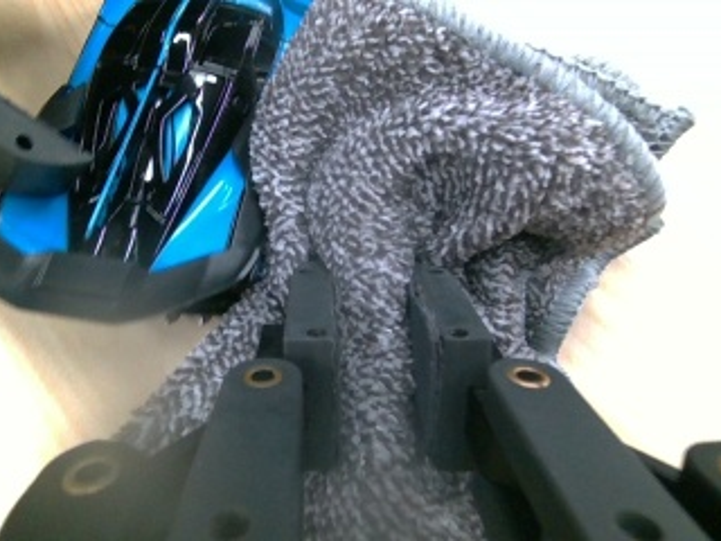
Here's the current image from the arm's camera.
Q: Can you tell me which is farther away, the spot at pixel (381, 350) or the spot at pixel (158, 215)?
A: the spot at pixel (158, 215)
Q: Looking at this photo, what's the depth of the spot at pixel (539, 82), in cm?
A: 8.1 cm
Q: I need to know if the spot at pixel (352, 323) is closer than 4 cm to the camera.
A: no
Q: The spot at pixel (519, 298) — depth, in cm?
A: 9.2 cm
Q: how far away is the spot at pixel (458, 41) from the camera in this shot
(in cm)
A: 8.2 cm
